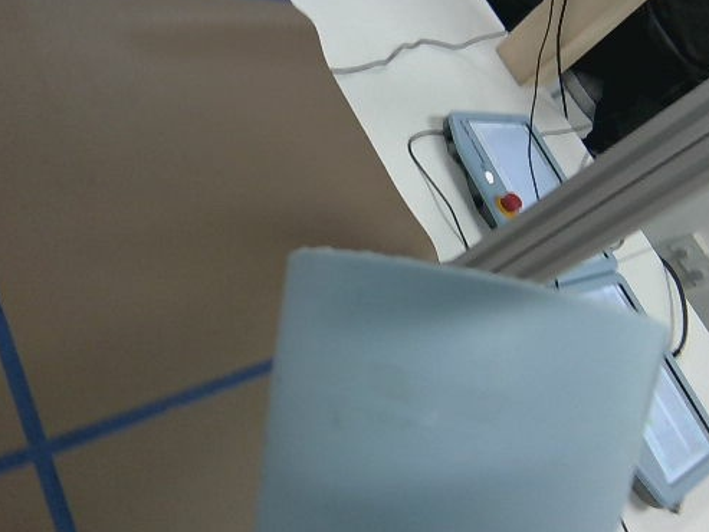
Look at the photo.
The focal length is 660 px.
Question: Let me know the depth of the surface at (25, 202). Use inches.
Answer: Estimated at 17.5 inches.

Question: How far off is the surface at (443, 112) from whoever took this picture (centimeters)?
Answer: Maybe 102.5 centimeters.

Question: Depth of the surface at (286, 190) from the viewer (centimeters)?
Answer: Roughly 59.3 centimeters from the viewpoint.

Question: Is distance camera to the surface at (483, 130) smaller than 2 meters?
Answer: yes

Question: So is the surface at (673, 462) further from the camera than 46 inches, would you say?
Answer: no

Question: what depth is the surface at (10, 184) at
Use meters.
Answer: Around 0.444 meters.

